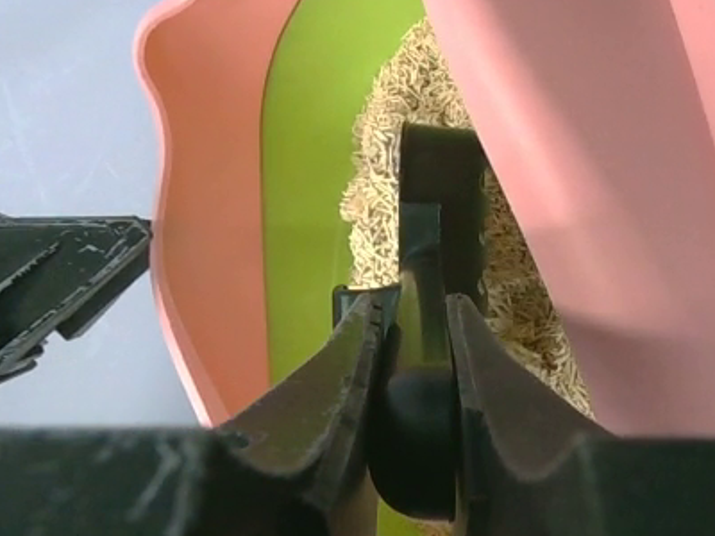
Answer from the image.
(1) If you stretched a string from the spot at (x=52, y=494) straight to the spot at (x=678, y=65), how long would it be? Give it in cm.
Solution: Close to 16.2 cm.
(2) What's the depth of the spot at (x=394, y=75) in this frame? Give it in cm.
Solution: 36.3 cm from the camera.
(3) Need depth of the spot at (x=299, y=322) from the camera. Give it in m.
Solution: 0.383 m, roughly.
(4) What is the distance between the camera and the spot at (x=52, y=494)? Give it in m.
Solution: The spot at (x=52, y=494) sits about 0.034 m away.
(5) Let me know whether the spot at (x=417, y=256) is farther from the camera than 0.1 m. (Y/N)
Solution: Y
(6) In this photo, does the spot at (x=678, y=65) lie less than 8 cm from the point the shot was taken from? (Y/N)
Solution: N
